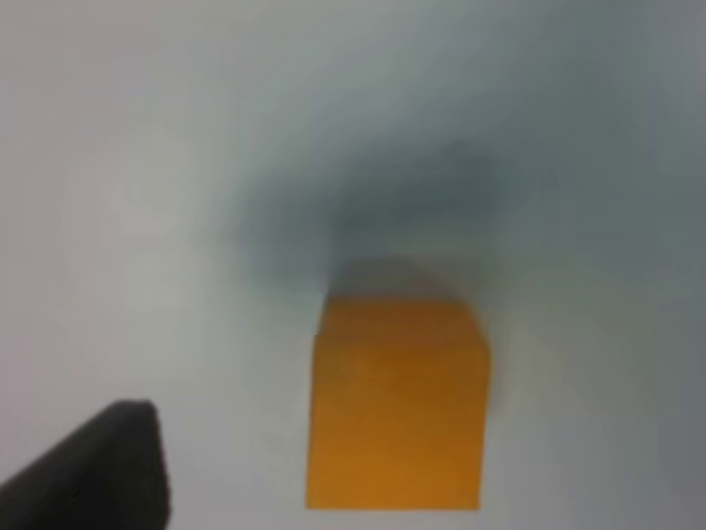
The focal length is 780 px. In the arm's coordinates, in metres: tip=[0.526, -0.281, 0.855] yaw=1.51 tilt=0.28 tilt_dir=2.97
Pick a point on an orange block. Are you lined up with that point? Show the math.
Orange block: at (398, 398)
Spot straight below the gripper: (409, 345)
Error right in the image: about -0.002 m
Error up in the image: about -0.012 m
Image right, in the arm's axes = (cos(yaw), sin(yaw)) = (cos(1.51), sin(1.51)) = (0.061, 0.998)
Image up, in the arm's axes = (-sin(yaw), cos(yaw)) = (-0.998, 0.061)
Move = error right * image right + error up * image up = -0.002 * (0.061, 0.998) + (-0.012) * (-0.998, 0.061) = (0.012, -0.003) m
New position = tip + move = (0.526, -0.281) + (0.012, -0.003) = (0.538, -0.284) m
Distance to move = sqrt(0.012^2 + (-0.003)^2) = 0.012 m
Lined up (within 0.02 m)? 0.012 < 0.02, so yes
